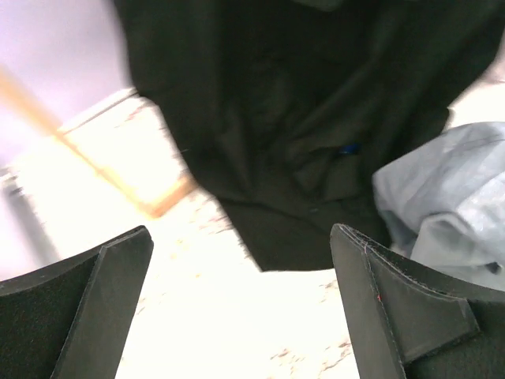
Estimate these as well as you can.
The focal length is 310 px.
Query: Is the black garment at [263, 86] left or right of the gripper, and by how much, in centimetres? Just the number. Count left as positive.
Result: -2.2
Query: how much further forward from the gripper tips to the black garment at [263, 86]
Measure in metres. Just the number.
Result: 0.327
